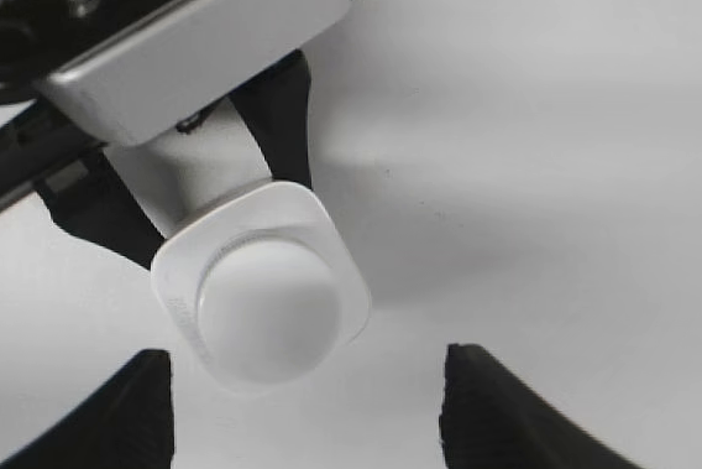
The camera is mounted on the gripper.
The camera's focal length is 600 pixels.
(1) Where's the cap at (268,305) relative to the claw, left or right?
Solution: Left, judging by the image.
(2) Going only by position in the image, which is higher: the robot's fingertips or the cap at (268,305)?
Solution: In the image, the cap at (268,305) appears higher than the robot's fingertips.
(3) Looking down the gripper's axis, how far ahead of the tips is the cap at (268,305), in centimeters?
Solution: Approximately 4.0 cm.
